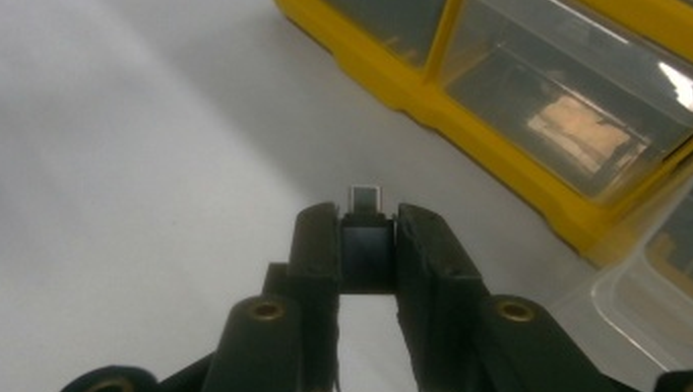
Give me the depth of the small dark block at 364,248. In millimetres, please. Roughly is fine. Answer in a sentence.
Measured from the camera, the small dark block at 364,248 is 93 millimeters away.
Distance of the organiser at 507,157 from the lens? In millimetres, please. Roughly is fine. Answer in a sentence.
The organiser at 507,157 appears at a camera distance of 240 millimeters.
Could you estimate how far the white bench at 98,149 is from the camera? In millimetres, please. Roughly is fine. Answer in a sentence.
The camera sees the white bench at 98,149 at a depth of 240 millimeters.
